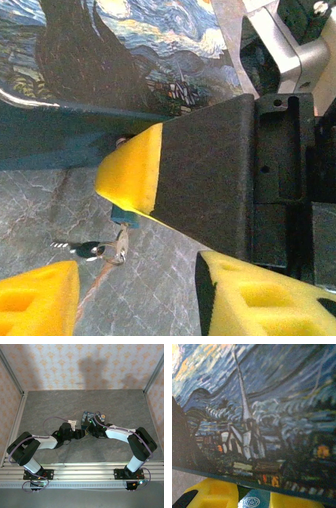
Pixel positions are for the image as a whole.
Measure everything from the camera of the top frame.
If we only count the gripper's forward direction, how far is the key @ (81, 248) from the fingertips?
5.2cm
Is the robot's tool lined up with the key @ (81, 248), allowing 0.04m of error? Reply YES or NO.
NO
